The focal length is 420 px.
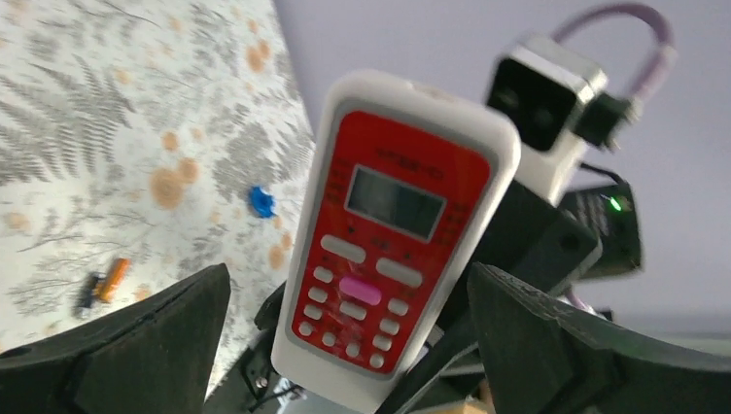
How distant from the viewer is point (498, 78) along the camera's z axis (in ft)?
0.643

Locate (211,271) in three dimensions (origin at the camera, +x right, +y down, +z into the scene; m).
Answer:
(-0.050, 0.021, 0.133)

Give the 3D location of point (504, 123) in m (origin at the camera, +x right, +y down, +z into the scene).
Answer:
(0.036, -0.021, 0.109)

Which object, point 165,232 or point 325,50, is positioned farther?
point 325,50

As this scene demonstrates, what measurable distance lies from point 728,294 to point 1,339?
985 millimetres

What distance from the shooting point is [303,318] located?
0.505 ft

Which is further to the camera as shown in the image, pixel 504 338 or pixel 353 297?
pixel 353 297

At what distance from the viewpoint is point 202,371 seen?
4.78 inches

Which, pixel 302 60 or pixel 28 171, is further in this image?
pixel 302 60

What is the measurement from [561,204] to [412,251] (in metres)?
0.167

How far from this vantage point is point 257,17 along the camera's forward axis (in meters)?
0.661

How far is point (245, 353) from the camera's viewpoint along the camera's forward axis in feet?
1.788

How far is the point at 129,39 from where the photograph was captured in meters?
0.435

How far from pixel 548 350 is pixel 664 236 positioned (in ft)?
2.548

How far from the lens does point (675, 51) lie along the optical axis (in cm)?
60.0

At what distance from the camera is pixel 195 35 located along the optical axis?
1.735ft

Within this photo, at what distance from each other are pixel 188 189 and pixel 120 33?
175 mm

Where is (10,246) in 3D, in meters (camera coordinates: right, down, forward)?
(-0.273, 0.030, 0.311)

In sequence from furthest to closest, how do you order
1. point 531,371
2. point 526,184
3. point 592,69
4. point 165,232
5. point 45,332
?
point 165,232 > point 45,332 > point 526,184 > point 592,69 > point 531,371

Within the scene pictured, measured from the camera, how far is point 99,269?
37.4 cm

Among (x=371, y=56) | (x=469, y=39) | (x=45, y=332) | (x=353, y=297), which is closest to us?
(x=353, y=297)

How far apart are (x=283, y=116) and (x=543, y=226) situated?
22.83 inches

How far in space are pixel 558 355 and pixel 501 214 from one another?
0.395ft
